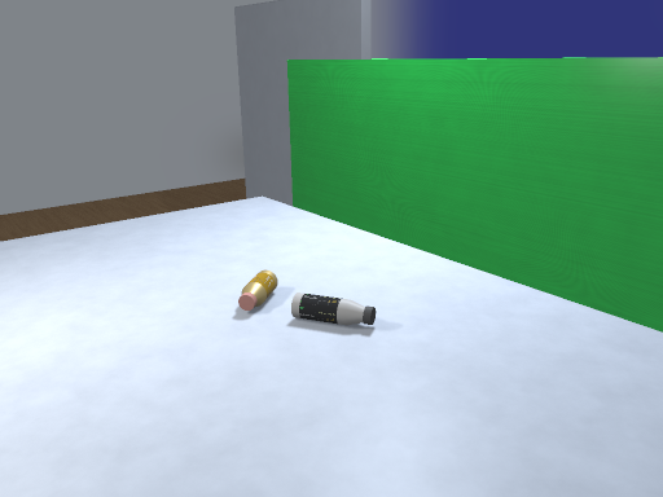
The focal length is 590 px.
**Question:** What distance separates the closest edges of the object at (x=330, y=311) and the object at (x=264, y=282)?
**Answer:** 7 cm.

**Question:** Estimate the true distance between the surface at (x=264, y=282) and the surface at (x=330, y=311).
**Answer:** 16 cm.

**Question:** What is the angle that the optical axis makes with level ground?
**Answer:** 18 deg.

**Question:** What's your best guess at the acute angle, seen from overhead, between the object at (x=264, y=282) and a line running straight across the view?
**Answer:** 77 deg.

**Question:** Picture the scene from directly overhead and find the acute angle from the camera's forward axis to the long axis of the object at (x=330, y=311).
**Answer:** 68 deg.

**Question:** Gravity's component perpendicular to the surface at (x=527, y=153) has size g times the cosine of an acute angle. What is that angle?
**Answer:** 90 deg.

